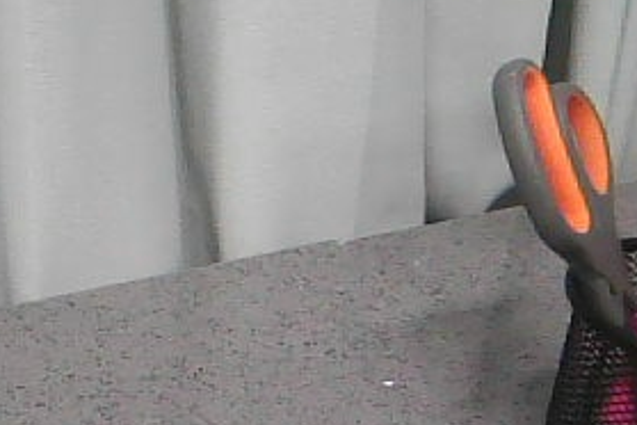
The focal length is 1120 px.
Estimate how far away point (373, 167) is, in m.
0.61
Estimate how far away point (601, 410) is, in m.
0.40
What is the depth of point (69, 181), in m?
0.53
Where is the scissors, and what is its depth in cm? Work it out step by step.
Location: (551, 126)
Edges: (529, 62), (616, 325)
Apparent size = √((616 − 529)² + (325 − 62)²) = 277 px
Physical size ≈ 9.7 cm
Depth = focal length × physical size / apparent size = 1120 × 9.7 / 277 = 39.2 cm
